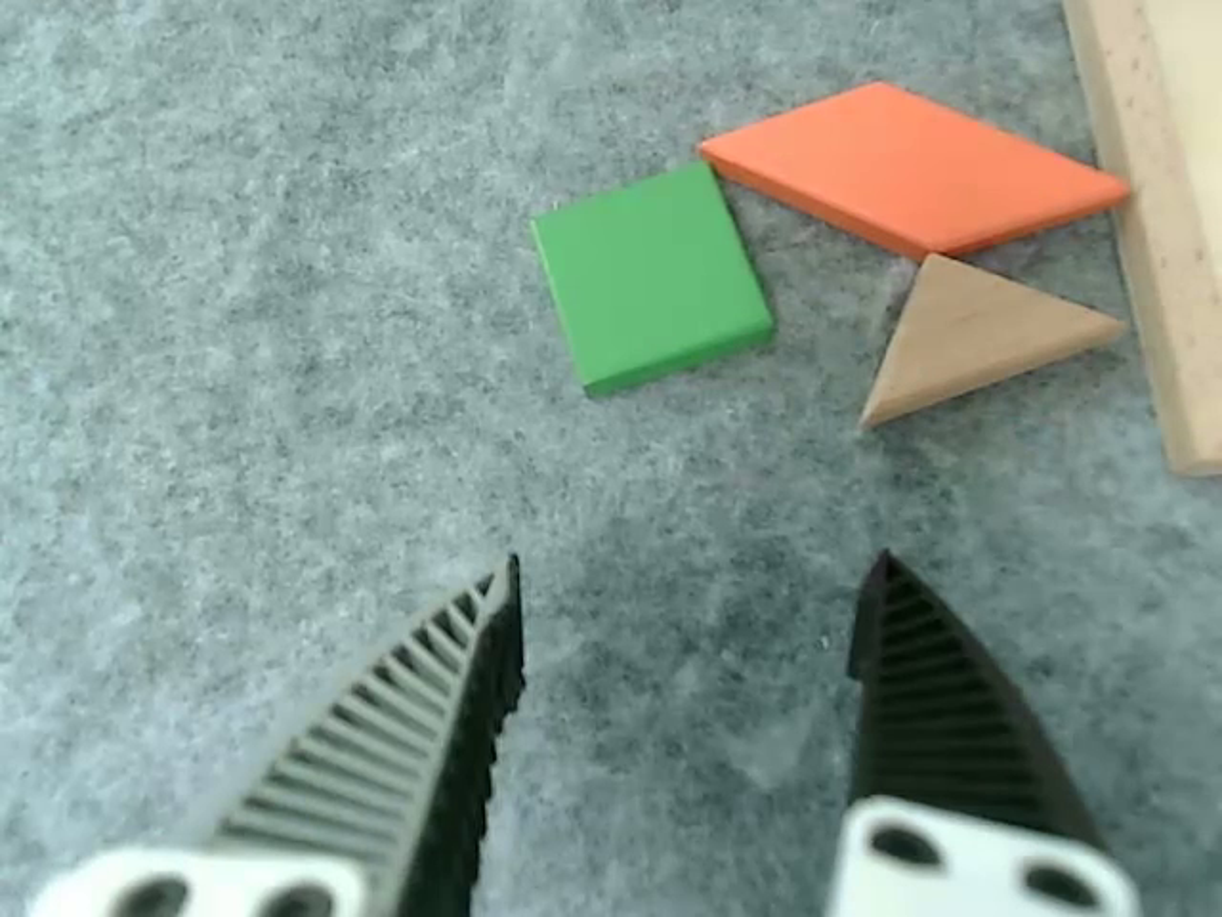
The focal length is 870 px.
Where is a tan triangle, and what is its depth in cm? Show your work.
Position in the image: (974, 344)
Edge pixels: (952, 260), (995, 382)
Span in the image = √((995 - 952)² + (382 - 260)²) = 129 px
True span ≈ 2.1 cm
Depth = focal length · true span / span in the image = 870 · 2.1 / 129 = 14.2 cm
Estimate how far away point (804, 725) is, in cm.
13.1
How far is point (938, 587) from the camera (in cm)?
13.4
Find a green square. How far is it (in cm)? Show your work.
Position in the image: (653, 277)
Edge pixels: (556, 310), (742, 246)
Span in the image = √((742 - 556)² + (310 - 246)²) = 197 px
True span ≈ 3.2 cm
Depth = focal length · true span / span in the image = 870 · 3.2 / 197 = 14.1 cm
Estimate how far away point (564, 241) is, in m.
0.146
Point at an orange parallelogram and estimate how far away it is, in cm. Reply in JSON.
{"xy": [915, 170], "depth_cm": 14.6}
